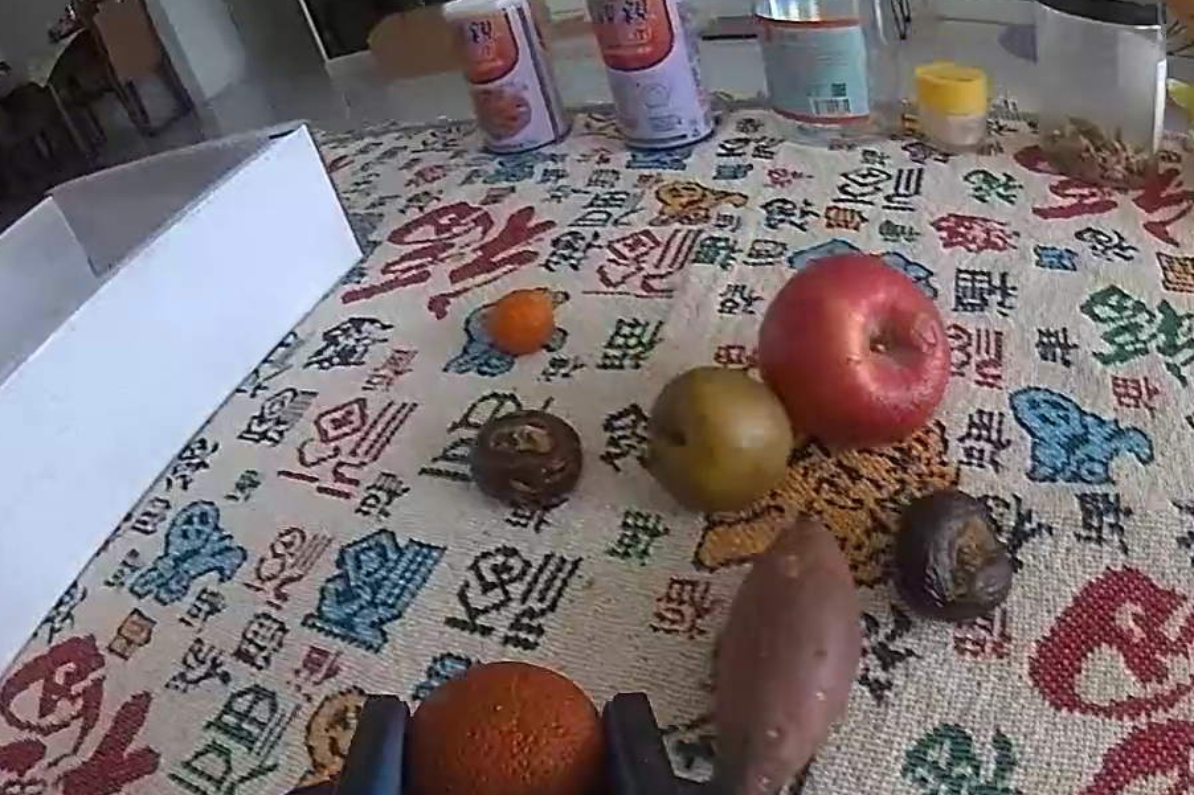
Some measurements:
Operator: If the dark orange located at (503,765) tows the black-lidded jar behind it, which way is the pair heading in the image, right or left?
Robot: left
Operator: To get the red apple sliding toward the small tangerine located at (518,323), which side of it do I hit, left or right, camera view?
Robot: right
Operator: In Hebrew reading order, which of the dark orange located at (503,765) or the black-lidded jar would be read last?
Robot: the dark orange
Operator: Of the two upright gridlines in a rule-of-thirds overlay, which one, right or left, is more distant from the red apple?
Robot: left
Operator: If the red apple and the dark orange located at (503,765) were towed in a line straight toward the camera, would the red apple be in front?
Robot: no
Operator: Suppose the small tangerine located at (518,323) and the green-brown fruit located at (719,438) trade spots. Would the small tangerine located at (518,323) then be the one farther left in the image?
Robot: no
